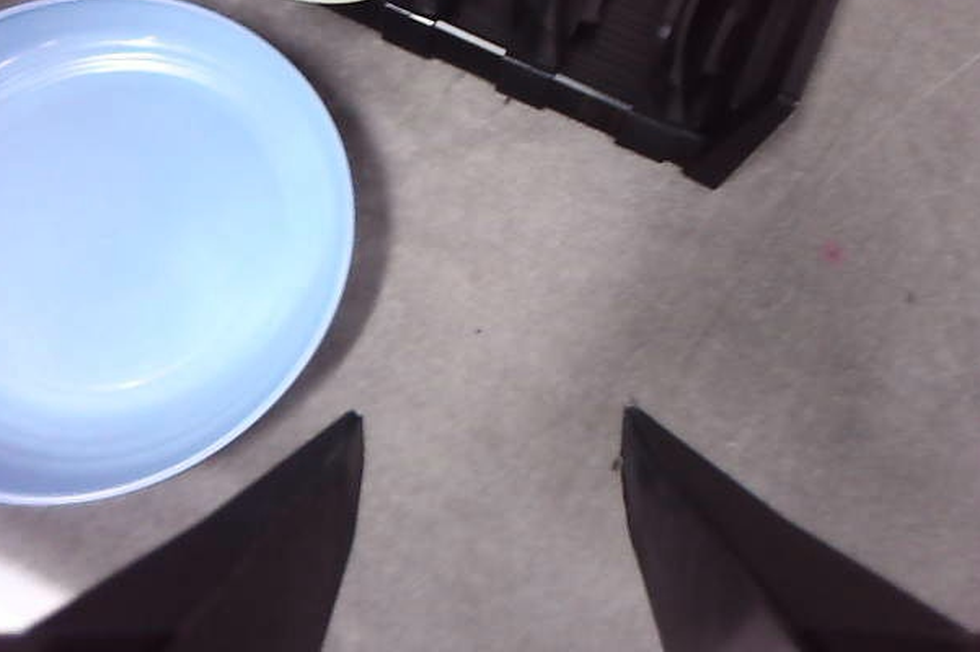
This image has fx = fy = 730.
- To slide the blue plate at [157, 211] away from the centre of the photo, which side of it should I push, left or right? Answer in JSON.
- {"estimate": "right"}
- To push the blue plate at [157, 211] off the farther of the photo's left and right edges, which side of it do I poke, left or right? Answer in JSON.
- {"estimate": "left"}
